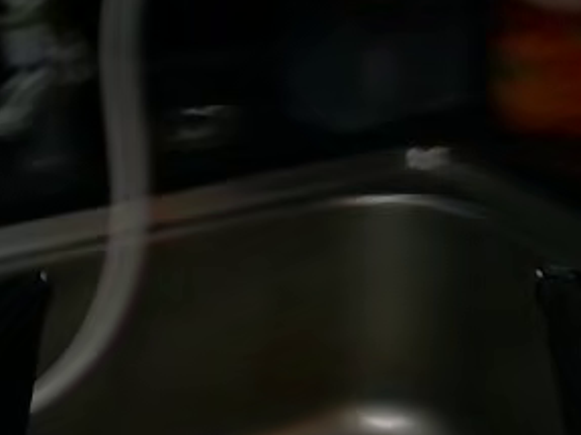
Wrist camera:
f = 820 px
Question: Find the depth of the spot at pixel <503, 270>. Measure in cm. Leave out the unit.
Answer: 52

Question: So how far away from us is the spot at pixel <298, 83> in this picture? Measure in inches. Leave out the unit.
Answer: 24

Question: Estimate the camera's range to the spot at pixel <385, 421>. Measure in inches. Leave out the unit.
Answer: 24

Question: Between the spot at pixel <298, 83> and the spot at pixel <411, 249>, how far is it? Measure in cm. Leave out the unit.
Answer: 15

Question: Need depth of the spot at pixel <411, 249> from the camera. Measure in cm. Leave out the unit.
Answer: 58

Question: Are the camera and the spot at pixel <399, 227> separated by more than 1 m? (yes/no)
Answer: No.

